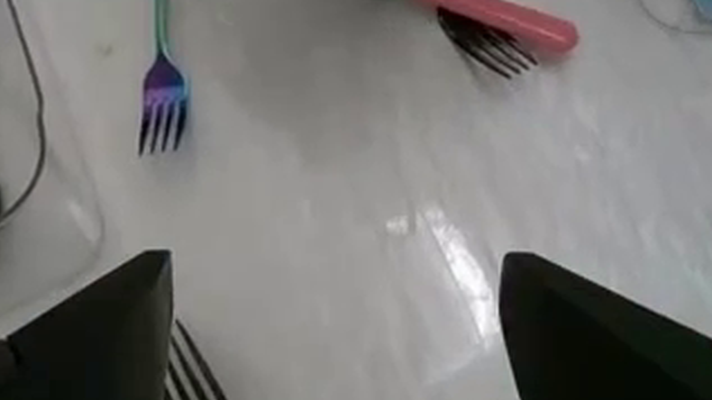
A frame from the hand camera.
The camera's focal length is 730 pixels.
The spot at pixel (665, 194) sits 36.5 centimetres from the camera.
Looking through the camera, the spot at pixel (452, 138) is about 37.8 centimetres away.
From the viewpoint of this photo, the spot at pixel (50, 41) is 40.3 centimetres away.
